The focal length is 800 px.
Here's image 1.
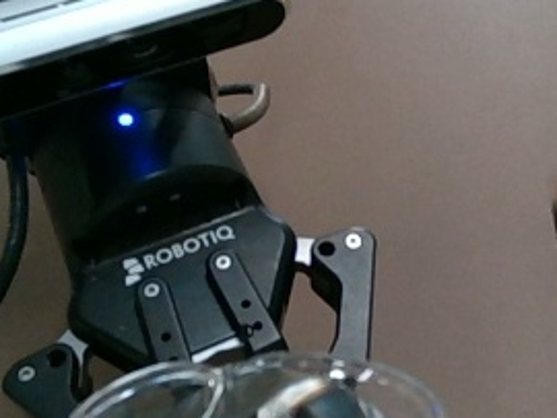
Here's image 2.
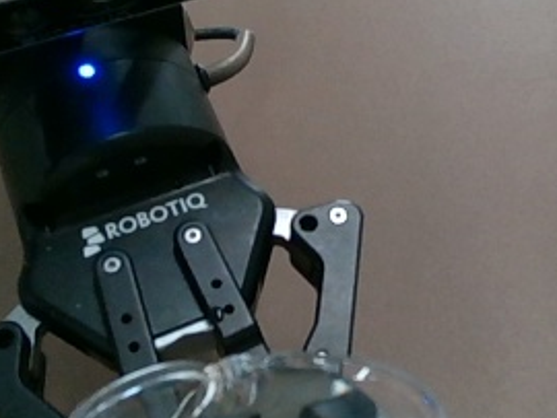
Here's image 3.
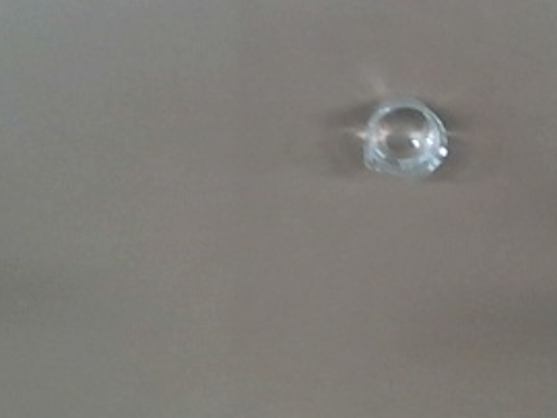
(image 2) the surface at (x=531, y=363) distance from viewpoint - 31.6 cm
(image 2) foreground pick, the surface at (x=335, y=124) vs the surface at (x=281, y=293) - the surface at (x=281, y=293)
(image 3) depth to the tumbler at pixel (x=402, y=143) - 53.5 cm
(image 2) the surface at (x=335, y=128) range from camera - 41.4 cm
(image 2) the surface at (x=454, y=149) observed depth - 39.1 cm
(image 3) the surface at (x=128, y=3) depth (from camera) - 53.2 cm
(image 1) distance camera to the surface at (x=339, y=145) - 43.8 cm
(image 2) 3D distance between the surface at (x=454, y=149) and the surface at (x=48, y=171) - 23.9 cm
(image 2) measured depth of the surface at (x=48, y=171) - 20.3 cm
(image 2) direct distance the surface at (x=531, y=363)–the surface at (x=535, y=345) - 0.9 cm
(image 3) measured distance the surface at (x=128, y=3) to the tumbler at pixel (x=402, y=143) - 20.5 cm
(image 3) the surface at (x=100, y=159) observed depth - 56.3 cm
